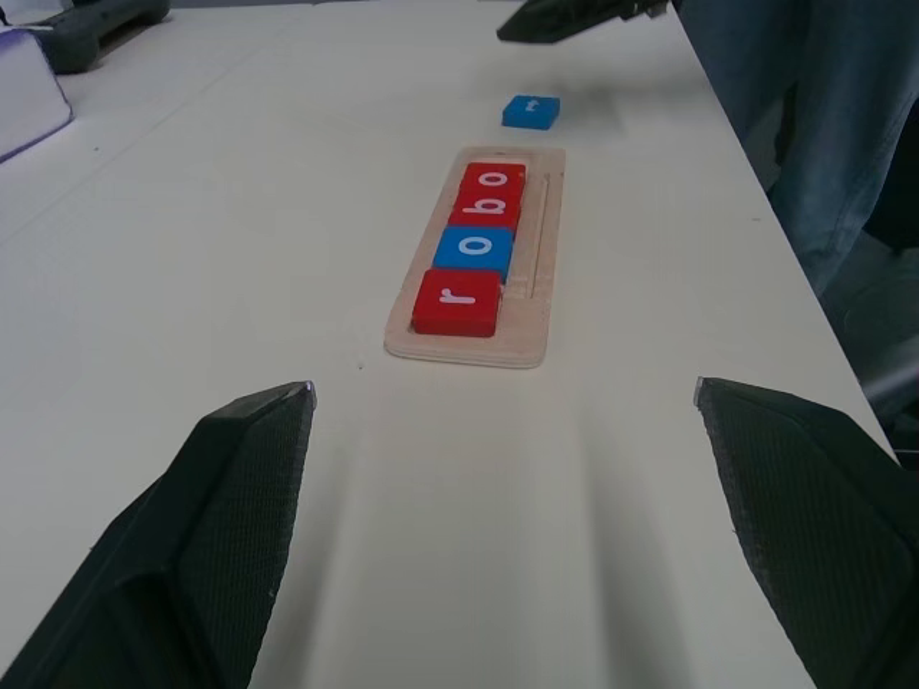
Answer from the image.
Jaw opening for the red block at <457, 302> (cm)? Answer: Approx. 2.8 cm
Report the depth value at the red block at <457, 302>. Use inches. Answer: Approx. 7.7 in
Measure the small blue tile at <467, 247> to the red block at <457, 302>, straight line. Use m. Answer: Approx. 0.031 m
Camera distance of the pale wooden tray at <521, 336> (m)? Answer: Approx. 0.190 m
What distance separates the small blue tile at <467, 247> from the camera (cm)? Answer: Approx. 21.6 cm
